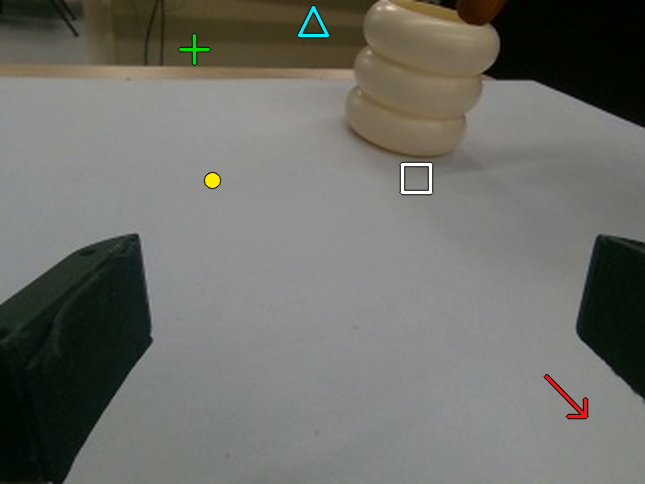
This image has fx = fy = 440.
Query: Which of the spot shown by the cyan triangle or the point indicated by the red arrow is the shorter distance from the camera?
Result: The point indicated by the red arrow
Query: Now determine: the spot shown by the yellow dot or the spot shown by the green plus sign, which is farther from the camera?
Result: The spot shown by the green plus sign
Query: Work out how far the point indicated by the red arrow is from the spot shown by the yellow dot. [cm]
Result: 22.6 cm
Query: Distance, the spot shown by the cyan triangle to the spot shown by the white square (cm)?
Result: 142.9 cm
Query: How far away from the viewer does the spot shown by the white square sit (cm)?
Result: 32.7 cm
